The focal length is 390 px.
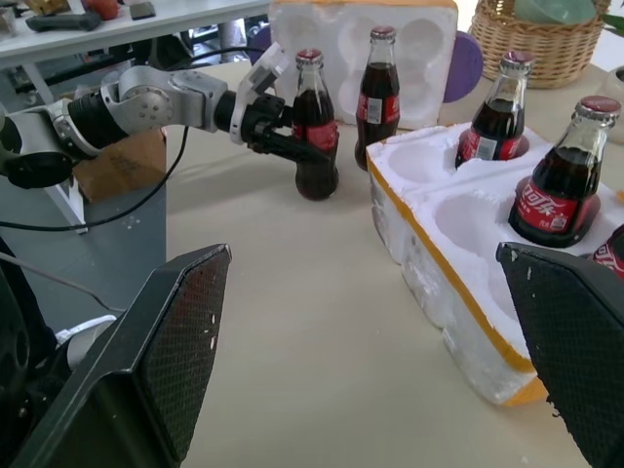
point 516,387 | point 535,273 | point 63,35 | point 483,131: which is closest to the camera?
point 535,273

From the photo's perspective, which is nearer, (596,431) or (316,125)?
(596,431)

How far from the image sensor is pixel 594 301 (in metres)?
0.066

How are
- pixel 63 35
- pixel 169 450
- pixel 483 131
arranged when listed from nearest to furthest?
pixel 169 450 < pixel 483 131 < pixel 63 35

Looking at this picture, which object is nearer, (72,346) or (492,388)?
(492,388)

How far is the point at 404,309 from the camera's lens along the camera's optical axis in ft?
1.246

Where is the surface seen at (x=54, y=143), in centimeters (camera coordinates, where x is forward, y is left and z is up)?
(40.5, 27.1, 9.7)

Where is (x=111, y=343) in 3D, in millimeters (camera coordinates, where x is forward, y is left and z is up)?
(61, 31, -17)

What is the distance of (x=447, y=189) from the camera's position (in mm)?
341

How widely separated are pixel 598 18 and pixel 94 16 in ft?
3.964

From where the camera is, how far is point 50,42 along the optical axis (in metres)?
1.049

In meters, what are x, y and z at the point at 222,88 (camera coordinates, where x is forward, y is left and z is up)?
(0.430, 0.096, 0.164)

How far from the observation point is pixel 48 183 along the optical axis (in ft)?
1.383

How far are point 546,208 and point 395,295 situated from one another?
15.8 cm

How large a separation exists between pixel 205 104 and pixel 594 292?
421 millimetres

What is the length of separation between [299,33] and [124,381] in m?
0.555

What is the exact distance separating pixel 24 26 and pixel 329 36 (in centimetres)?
112.8

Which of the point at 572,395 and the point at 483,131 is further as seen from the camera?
the point at 483,131

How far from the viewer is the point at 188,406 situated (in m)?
0.072

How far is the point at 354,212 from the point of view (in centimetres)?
48.3

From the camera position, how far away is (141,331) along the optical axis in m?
0.062

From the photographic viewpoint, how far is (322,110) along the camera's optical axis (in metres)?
0.418

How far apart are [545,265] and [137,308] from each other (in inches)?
3.24
